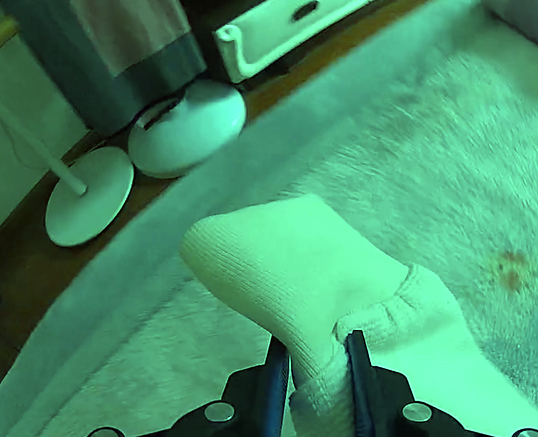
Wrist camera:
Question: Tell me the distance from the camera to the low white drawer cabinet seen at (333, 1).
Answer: ~1088 mm

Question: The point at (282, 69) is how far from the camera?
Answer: ~1182 mm

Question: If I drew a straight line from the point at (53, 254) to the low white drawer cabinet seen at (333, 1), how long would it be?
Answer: ~1276 mm

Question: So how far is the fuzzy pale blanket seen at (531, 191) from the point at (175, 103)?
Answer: ~931 mm

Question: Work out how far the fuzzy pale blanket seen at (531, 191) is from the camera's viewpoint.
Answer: ~278 mm

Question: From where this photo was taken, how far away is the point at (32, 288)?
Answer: ~1144 mm

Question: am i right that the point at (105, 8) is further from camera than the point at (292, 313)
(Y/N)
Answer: Y

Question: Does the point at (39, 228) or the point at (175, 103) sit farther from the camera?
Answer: The point at (39, 228)

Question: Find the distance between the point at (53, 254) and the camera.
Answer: ~1183 mm

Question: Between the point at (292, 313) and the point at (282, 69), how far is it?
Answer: ~1184 mm

